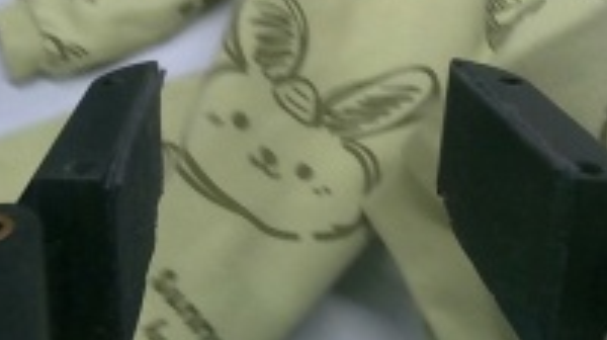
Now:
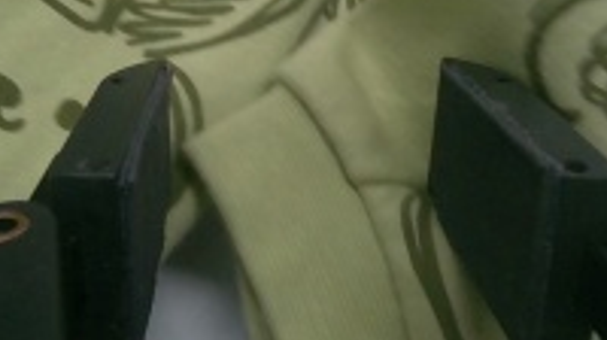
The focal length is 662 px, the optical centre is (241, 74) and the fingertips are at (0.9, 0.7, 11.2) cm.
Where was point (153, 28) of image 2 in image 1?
[343, 124]
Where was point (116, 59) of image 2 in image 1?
[325, 143]
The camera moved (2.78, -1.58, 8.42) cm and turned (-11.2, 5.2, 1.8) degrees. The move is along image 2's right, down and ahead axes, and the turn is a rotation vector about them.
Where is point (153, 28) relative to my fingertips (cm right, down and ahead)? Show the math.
In image 1: (343, 124)
Lens distortion: small
Corrected for the turn = (343, 124) rotated by (11.2, -5.2, -1.8) degrees = (282, -8)
Shift in x = 282 - 153 = 129 px
Pixels from centre = 282 - 241 = 41 px
Depth = (focal length * move right - pixels from centre * move ahead) / shift = (662 * 2.78 - 41 * 8.42) / 129 = (1840.36 - 345.22) / 129 = 1495.14 / 129 = 11.6 cm
Right of the camera = (x - centre x) * depth / focal length = (153 - 241) * 11.6 / 662 = -1.5 cm
Down from the camera = (y - centre y) * depth / focal length = (28 - 74) * 11.6 / 662 = -0.8 cm
Offset = (right, down, depth) - fingertips = (-1.5, -0.8, 11.6) - (0.9, 0.7, 11.2) = (-2.4, -1.5, 0.4) cm
Would closing now pinch that exact spot? maybe
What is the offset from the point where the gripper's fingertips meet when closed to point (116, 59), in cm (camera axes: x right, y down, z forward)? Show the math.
In image 1: (325, 143)
Lens distortion: small
Corrected for the turn = (325, 143) rotated by (11.2, -5.2, -1.8) degrees = (264, 11)
Shift in x = 264 - 116 = 148 px
Pixels from centre = 264 - 241 = 23 px
Depth = (focal length * move right - pixels from centre * move ahead) / shift = (662 * 2.78 - 23 * 8.42) / 148 = (1840.36 - 193.66) / 148 = 1646.7 / 148 = 11.1 cm
Right of the camera = (x - centre x) * depth / focal length = (116 - 241) * 11.1 / 662 = -2.1 cm
Down from the camera = (y - centre y) * depth / focal length = (59 - 74) * 11.1 / 662 = -0.3 cm
Offset = (right, down, depth) - fingertips = (-2.1, -0.3, 11.1) - (0.9, 0.7, 11.2) = (-3.0, -1.0, -0.1) cm
Would closing now pinch that exact spot? maybe
